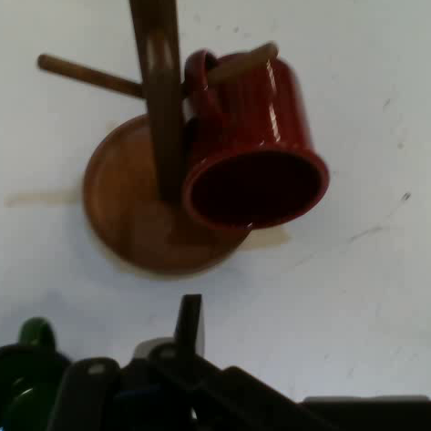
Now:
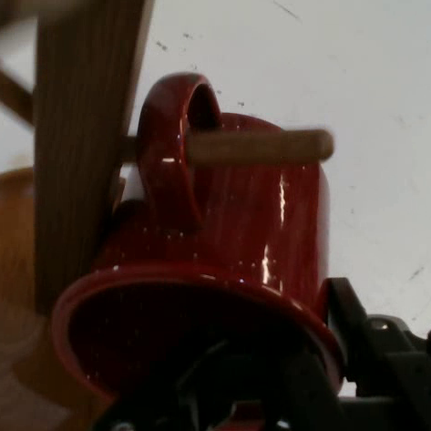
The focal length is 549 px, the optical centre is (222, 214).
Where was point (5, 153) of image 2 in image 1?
[105, 117]
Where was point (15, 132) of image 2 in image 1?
[105, 102]
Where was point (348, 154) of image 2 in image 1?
[322, 39]
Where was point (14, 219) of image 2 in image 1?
[127, 152]
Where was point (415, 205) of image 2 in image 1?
[378, 59]
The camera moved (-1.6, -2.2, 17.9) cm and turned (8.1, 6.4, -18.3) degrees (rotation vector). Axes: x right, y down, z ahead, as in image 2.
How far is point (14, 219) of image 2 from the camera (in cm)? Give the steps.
Match in image 1: (127, 152)
Lens distortion: small
With the camera's turn undone = (127, 152) rotated by (-8.1, -6.4, 18.3) degrees = (77, 191)
Disparity in x = 77 - 14 = 63 px
Pixels from centre = 77 - 222 = -145 px
Depth = (focal length * move right - pixels from centre * move ahead) / disparity = (549 * (-1.6) - (-145) * 17.9) / 63 = (-878.4 - (-2595.5)) / 63 = 1717.1 / 63 = 27.3 cm
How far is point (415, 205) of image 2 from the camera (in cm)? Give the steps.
Match in image 1: (378, 59)
Lens distortion: small
With the camera's turn undone = (378, 59) rotated by (-8.1, -6.4, 18.3) degrees = (338, 186)
Disparity in x = 338 - 415 = -77 px
Pixels from centre = 338 - 222 = 116 px
Depth = (focal length * move right - pixels from centre * move ahead) / disparity = (549 * (-1.6) - 116 * 17.9) / (-77) = (-878.4 - 2076.4) / (-77) = -2954.8 / (-77) = 38.4 cm
